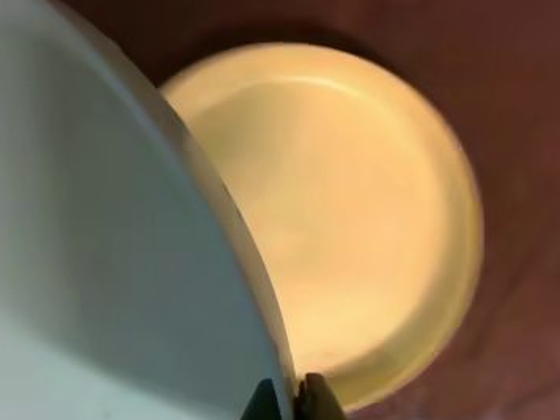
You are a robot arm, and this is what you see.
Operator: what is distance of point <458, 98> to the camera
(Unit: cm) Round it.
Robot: 28
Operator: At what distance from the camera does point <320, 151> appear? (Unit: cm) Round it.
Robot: 27
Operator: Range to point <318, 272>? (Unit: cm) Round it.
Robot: 27
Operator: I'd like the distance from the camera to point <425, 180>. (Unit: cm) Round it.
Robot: 27
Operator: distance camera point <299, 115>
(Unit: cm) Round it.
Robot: 27
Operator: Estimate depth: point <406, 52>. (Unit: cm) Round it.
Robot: 28
